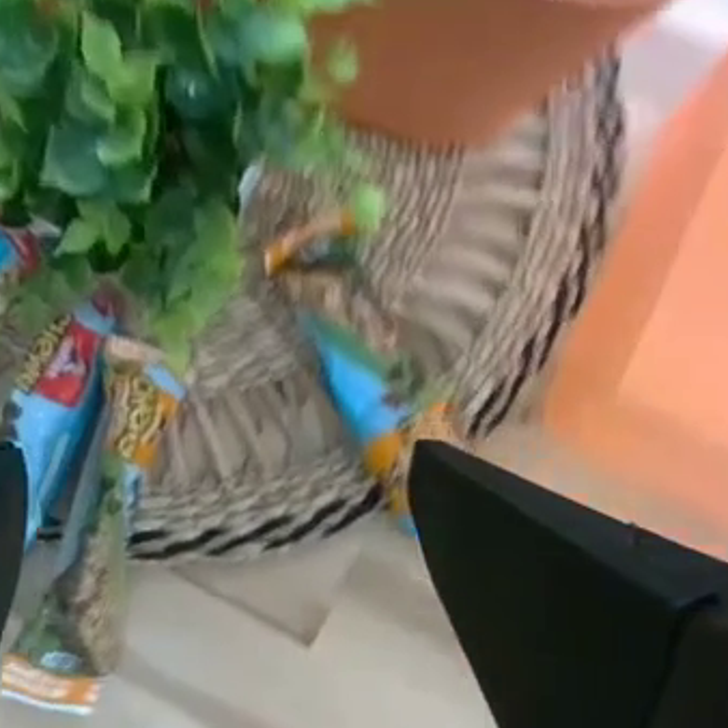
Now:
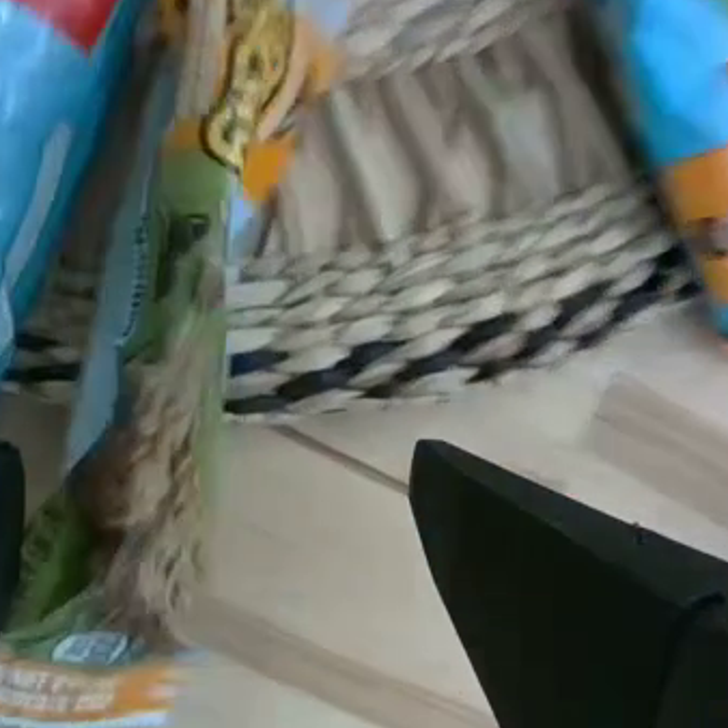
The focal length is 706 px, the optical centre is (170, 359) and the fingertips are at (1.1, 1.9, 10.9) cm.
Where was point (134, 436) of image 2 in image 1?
[83, 563]
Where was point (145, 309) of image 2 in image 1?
[91, 512]
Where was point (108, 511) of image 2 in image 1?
[68, 594]
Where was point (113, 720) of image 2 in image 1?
[65, 706]
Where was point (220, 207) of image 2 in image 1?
[120, 475]
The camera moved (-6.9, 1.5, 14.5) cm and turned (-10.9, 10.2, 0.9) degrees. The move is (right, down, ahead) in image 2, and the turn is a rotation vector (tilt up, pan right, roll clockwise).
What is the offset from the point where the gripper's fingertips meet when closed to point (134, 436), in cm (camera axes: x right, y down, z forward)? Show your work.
In image 1: (83, 563)
Lens distortion: small
Corrected for the turn = (83, 563) rotated by (10.9, -10.2, -0.9) degrees = (-41, 430)
Disparity in x = -41 - 134 = -175 px
Pixels from centre = -41 - 170 = -211 px
Depth = (focal length × move right - pixels from centre × move ahead) / disparity = (706 × (-6.9) - (-211) × 14.5) / (-175) = (-4871.4 - (-3059.5)) / (-175) = -1811.9 / (-175) = 10.4 cm
Right of the camera = (x - centre x) × depth / focal length = (134 - 170) × 10.4 / 706 = -0.5 cm
Down from the camera = (y - centre y) × depth / focal length = (436 - 359) × 10.4 / 706 = 1.1 cm
Offset = (right, down, depth) - fingertips = (-0.5, 1.1, 10.4) - (1.1, 1.9, 10.9) = (-1.6, -0.8, -0.5) cm
Would closing now pinch that exact spot? yes
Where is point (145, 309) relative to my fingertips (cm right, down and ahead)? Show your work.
In image 1: (91, 512)
Lens distortion: small
Corrected for the turn = (91, 512) rotated by (10.9, -10.2, -0.9) degrees = (-36, 380)
Disparity in x = -36 - 145 = -181 px
Pixels from centre = -36 - 170 = -206 px
Depth = (focal length × move right - pixels from centre × move ahead) / disparity = (706 × (-6.9) - (-206) × 14.5) / (-181) = (-4871.4 - (-2987)) / (-181) = -1884.4 / (-181) = 10.4 cm
Right of the camera = (x - centre x) × depth / focal length = (145 - 170) × 10.4 / 706 = -0.4 cm
Down from the camera = (y - centre y) × depth / focal length = (309 - 359) × 10.4 / 706 = -0.7 cm
Offset = (right, down, depth) - fingertips = (-0.4, -0.7, 10.4) - (1.1, 1.9, 10.9) = (-1.5, -2.6, -0.5) cm
Would closing now pinch that exact spot? no
